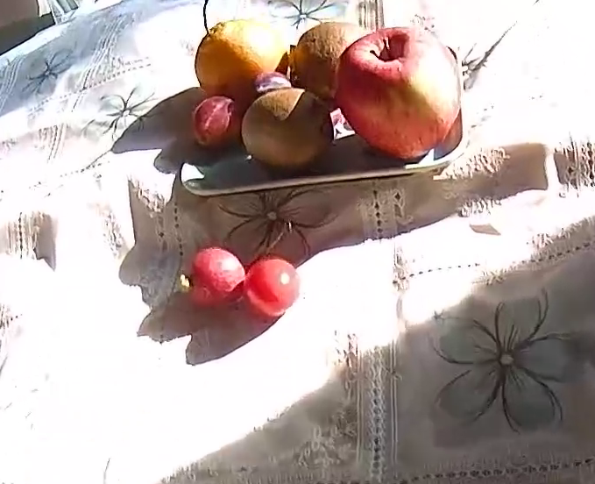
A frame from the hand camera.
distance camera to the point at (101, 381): 373mm
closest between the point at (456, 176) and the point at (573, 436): the point at (573, 436)
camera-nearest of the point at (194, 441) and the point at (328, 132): the point at (194, 441)
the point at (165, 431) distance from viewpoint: 344mm
